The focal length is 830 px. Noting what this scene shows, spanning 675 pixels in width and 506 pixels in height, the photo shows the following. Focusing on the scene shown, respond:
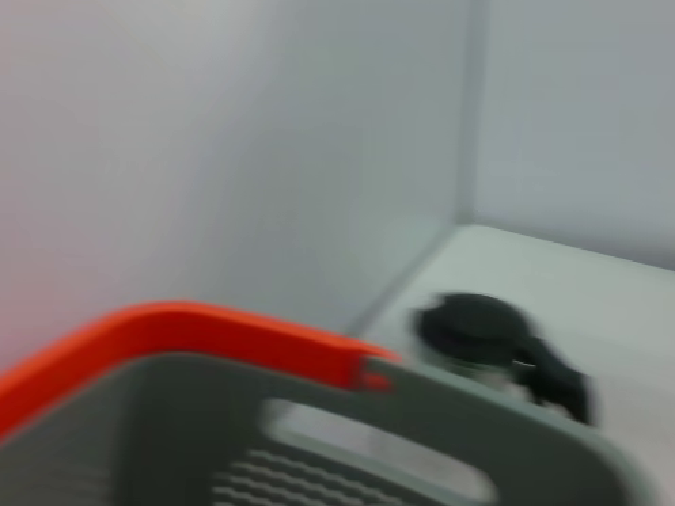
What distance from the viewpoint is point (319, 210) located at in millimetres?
611

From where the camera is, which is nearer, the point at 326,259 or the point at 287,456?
the point at 287,456

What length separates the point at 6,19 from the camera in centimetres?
33.9

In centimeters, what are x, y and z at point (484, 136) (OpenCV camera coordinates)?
(16.4, -13.1, 92.1)

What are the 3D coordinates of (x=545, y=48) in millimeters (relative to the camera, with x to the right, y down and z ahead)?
(214, -212, 850)

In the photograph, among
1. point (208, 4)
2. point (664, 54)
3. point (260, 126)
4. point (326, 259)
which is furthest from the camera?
point (664, 54)

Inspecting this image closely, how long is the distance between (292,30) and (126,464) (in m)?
0.28

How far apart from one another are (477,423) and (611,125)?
0.58 meters

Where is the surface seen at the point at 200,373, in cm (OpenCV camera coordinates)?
(-6.7, 5.9, 41.0)

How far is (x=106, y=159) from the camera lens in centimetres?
40.9

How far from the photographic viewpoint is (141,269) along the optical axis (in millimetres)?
452

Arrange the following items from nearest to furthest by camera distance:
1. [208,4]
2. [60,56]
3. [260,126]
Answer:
1. [60,56]
2. [208,4]
3. [260,126]

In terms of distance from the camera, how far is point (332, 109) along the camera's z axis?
59.2 cm

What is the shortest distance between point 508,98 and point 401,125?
23.0 centimetres

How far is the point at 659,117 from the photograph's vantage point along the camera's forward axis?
83.3 cm

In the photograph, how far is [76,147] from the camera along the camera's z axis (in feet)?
1.28

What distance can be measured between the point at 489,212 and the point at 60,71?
0.66 meters

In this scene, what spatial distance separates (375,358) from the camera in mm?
372

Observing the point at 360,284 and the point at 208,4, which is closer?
the point at 208,4

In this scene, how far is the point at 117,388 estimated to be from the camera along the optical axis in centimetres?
39.4

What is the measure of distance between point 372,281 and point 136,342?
36.3cm

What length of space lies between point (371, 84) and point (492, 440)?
13.97 inches

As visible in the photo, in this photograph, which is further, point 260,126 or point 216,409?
point 260,126
